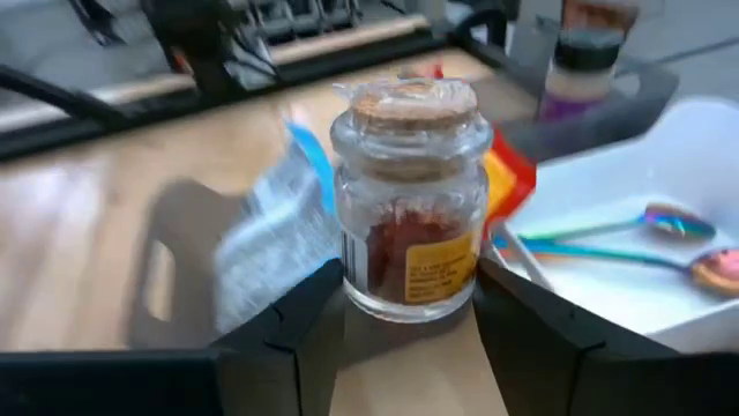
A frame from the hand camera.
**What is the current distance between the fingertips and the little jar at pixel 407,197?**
approx. 40 millimeters

